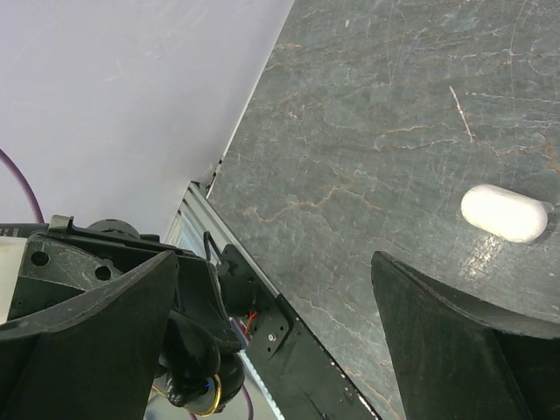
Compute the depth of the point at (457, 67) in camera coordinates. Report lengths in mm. 360 millimeters
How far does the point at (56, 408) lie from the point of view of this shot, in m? 0.069 meters
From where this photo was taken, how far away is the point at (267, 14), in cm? 64.5 centimeters
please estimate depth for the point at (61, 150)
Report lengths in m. 0.579 meters
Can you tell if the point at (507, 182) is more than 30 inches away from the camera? No
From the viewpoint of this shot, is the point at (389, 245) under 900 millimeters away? Yes
